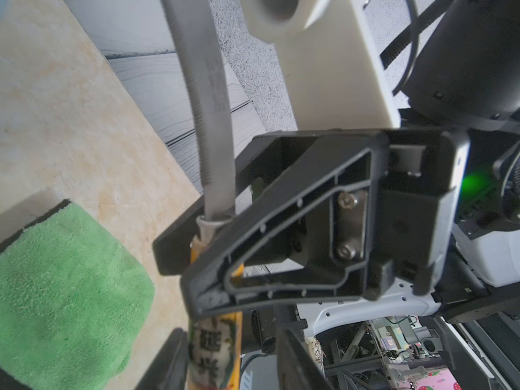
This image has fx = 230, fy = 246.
In the left-right direction, the yellow-labelled wooden handle is displaced from the claw by 4 millimeters to the left.
